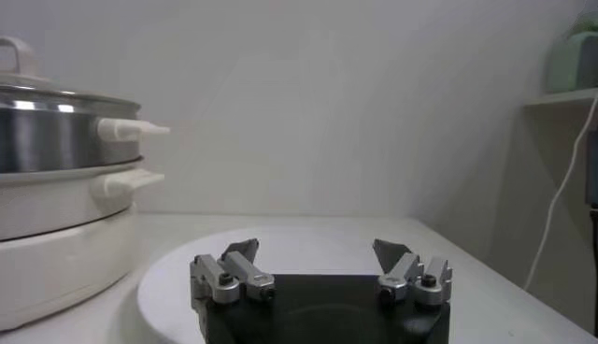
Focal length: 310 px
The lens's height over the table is 0.198 metres.
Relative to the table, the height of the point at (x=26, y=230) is 0.100 metres.
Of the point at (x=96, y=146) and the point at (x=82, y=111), the point at (x=82, y=111) is higher.
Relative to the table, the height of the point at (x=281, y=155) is 0.136 metres.
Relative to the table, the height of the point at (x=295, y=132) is 0.188 metres.
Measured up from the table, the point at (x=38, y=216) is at 0.111 metres.
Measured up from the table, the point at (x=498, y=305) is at 0.000 metres.
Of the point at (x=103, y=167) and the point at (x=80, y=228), the point at (x=103, y=167) is higher.
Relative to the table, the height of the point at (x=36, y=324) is 0.000 metres.
